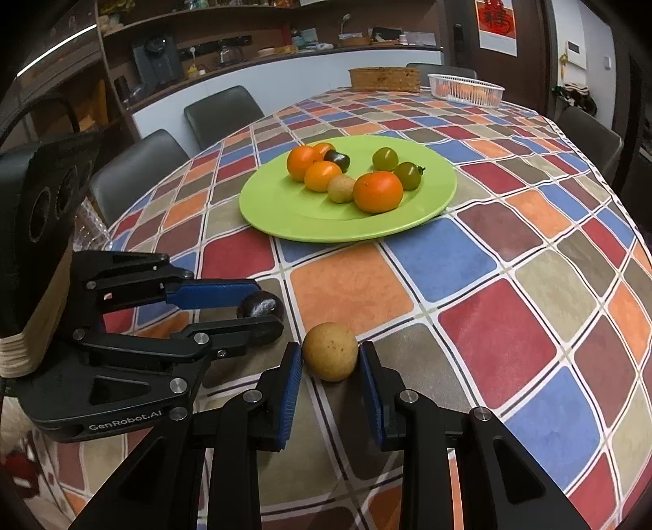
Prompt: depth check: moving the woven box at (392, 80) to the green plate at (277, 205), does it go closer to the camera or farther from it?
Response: Closer

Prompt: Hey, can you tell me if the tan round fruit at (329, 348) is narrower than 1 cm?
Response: Nope

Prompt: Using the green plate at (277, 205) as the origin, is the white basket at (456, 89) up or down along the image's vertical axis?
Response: Up

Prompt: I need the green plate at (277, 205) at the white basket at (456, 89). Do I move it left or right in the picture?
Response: Right

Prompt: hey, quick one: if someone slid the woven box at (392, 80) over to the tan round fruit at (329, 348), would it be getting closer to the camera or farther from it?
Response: Closer

